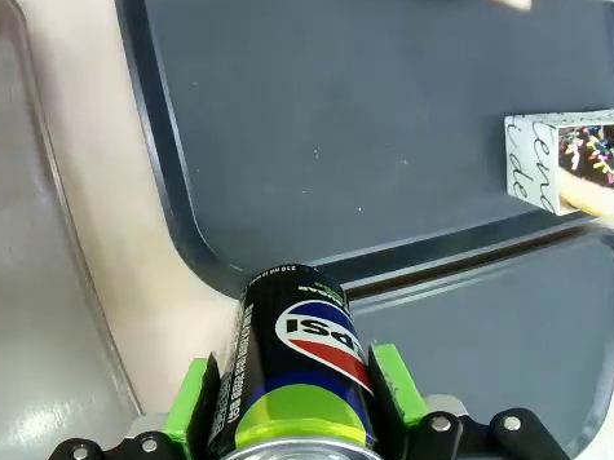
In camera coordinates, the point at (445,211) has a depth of 288 mm.
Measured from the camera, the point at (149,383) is 286 mm away.
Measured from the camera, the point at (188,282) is 271 mm away.
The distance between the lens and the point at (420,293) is 303 mm.
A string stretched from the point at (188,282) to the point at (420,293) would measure 151 mm.
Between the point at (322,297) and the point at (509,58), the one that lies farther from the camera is the point at (509,58).
